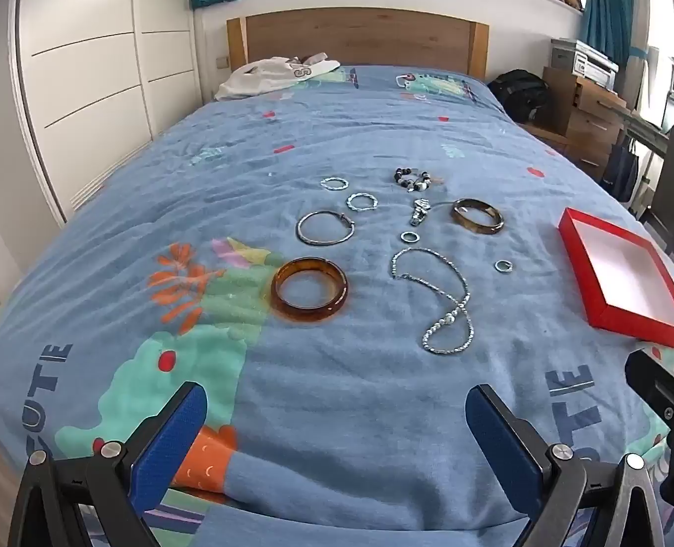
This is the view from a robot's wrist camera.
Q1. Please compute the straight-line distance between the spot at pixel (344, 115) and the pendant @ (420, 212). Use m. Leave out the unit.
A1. 0.560

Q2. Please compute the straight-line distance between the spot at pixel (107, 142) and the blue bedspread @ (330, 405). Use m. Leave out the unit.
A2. 1.353

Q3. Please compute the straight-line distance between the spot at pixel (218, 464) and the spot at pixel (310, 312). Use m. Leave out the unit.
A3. 0.154

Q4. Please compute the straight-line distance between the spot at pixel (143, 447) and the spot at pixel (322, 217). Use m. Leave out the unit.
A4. 0.352

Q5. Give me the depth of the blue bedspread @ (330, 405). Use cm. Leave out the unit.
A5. 21.1

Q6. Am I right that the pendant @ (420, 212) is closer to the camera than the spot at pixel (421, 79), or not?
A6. yes

